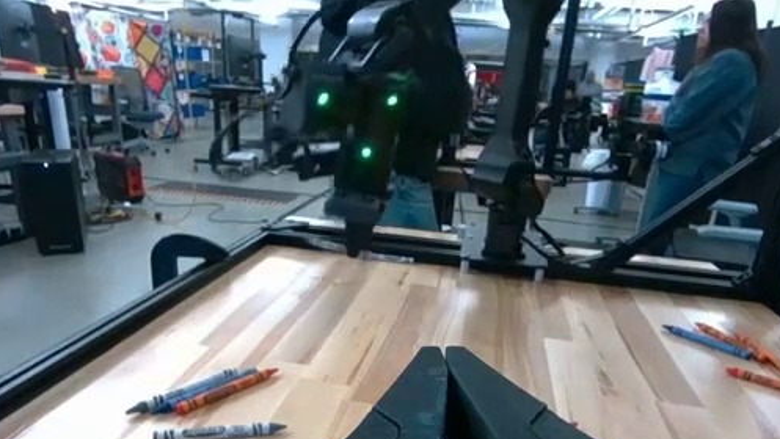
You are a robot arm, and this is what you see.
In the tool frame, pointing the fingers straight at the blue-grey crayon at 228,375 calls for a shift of 16.0 centimetres to the left and 16.7 centimetres down.
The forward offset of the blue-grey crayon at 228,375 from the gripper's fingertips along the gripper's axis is 28.8 centimetres.
